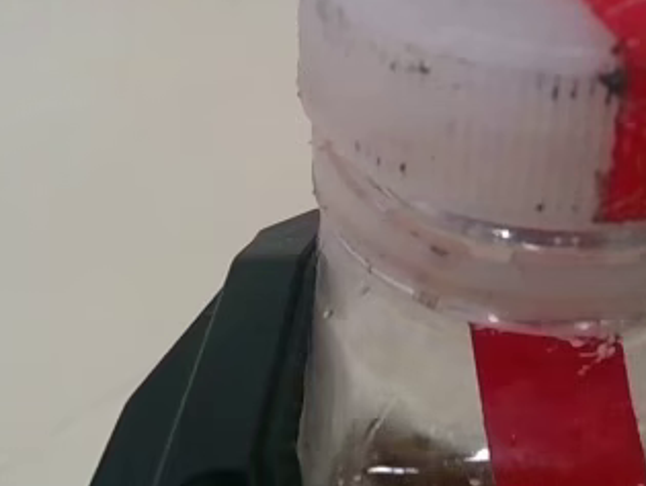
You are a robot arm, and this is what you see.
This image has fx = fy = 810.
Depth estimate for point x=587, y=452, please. about 5.9 cm
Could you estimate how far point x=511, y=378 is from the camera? about 6.2 cm
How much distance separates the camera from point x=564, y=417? about 6.0 cm
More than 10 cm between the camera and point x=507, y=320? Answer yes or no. no
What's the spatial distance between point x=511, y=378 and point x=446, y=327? about 0.6 cm
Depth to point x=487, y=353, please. about 6.3 cm
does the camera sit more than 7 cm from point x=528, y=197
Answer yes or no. no
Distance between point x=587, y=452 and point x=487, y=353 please about 1.0 cm
